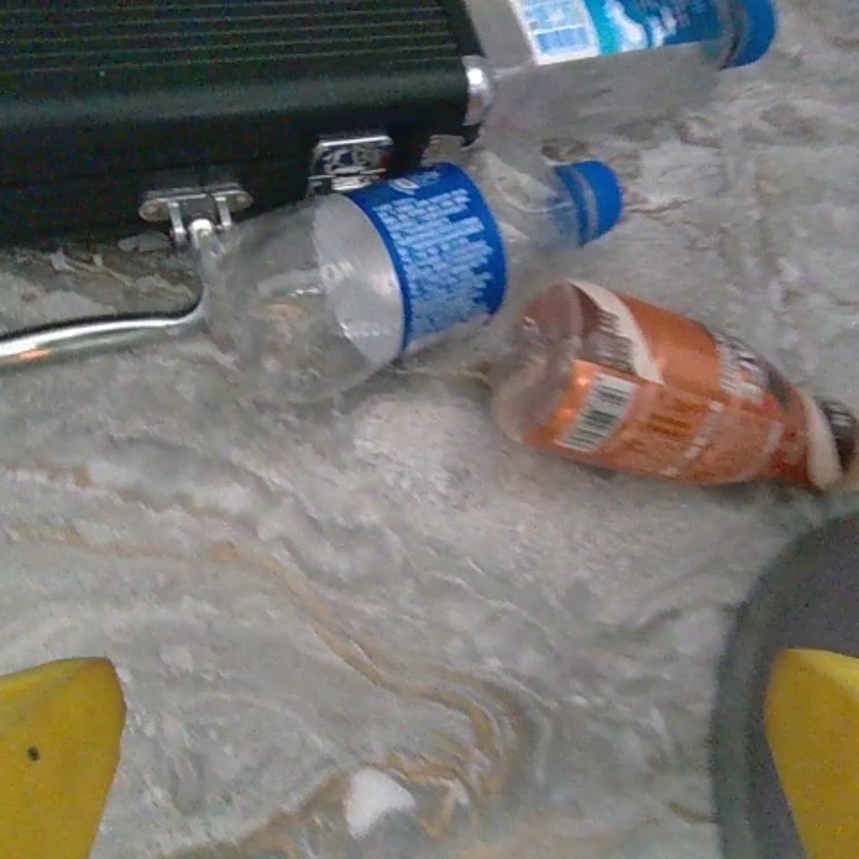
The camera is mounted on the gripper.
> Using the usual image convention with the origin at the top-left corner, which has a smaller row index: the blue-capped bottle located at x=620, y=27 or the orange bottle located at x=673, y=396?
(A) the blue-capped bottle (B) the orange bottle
A
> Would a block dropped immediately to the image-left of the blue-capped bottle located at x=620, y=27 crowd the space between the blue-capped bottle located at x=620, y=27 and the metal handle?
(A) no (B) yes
B
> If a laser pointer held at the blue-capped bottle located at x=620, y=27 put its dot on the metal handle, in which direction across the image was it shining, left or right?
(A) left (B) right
A
